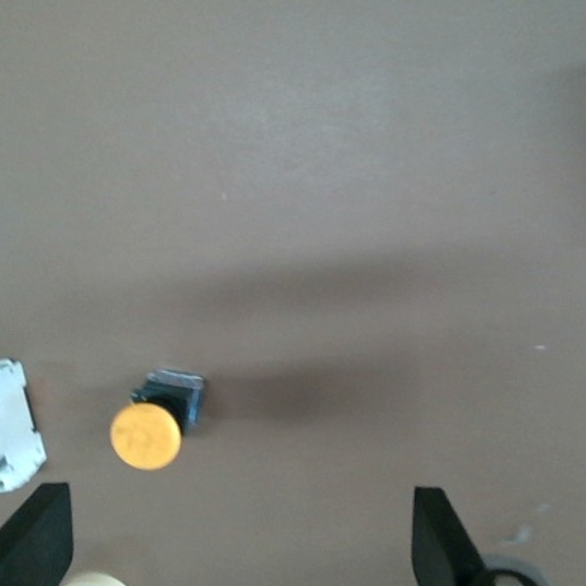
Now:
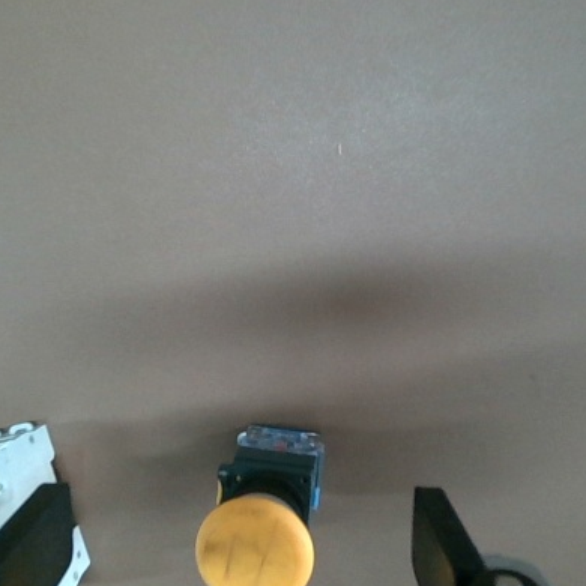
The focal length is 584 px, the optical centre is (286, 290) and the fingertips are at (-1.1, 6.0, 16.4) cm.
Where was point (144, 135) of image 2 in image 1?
[99, 176]
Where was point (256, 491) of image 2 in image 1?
[151, 402]
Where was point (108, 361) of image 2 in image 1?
[66, 322]
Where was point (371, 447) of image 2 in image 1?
[234, 387]
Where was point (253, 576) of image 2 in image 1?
[143, 448]
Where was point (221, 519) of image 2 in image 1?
[127, 415]
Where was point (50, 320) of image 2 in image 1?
[28, 293]
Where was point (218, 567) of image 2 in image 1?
[123, 442]
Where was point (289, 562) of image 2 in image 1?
[165, 443]
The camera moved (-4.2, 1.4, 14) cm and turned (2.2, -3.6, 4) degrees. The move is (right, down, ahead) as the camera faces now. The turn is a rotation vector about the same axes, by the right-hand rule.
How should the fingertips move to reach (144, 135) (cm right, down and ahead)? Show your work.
In image 1: (99, 176)
Lens distortion: small
Without the rotation = (99, 176) rotated by (-2.2, 3.6, -4) degrees = (133, 213)
Disparity in y = 213 − 135 = 78 px
Pixels from centre = 213 − 290 = -77 px
Depth = (focal length × move down − pixels from centre × move ahead) / disparity = (584 × 1.4 − (-77) × 14) / 78 = (817.6 − (-1078)) / 78 = 1895.6 / 78 = 24.3 cm
Right of the camera = (x − centre x) × depth / focal length = (144 − 286) × 24.3 / 584 = -5.9 cm
Down from the camera = (y − centre y) × depth / focal length = (135 − 290) × 24.3 / 584 = -6.4 cm
Offset = (right, down, depth) − fingertips = (-5.9, -6.4, 24.3) − (-1.1, 6.0, 16.4) = (-4.8, -12.4, 7.9) cm
Between the fingers? no
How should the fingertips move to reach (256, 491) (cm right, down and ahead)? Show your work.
In image 1: (151, 402)
Lens distortion: small
Without the rotation = (151, 402) rotated by (-2.2, 3.6, -4) degrees = (197, 432)
Disparity in x = 197 − 256 = -59 px
Pixels from centre = 197 − 286 = -89 px
Depth = (focal length × move right − pixels from centre × move ahead) / disparity = (584 × (-4.2) − (-89) × 14) / (-59) = (-2452.8 − (-1246)) / (-59) = -1206.8 / (-59) = 20.5 cm
Right of the camera = (x − centre x) × depth / focal length = (256 − 286) × 20.5 / 584 = -1.1 cm
Down from the camera = (y − centre y) × depth / focal length = (491 − 290) × 20.5 / 584 = 7.1 cm
Offset = (right, down, depth) − fingertips = (-1.1, 7.1, 20.5) − (-1.1, 6.0, 16.4) = (0.0, 1.1, 4.1) cm
Between the fingers? no
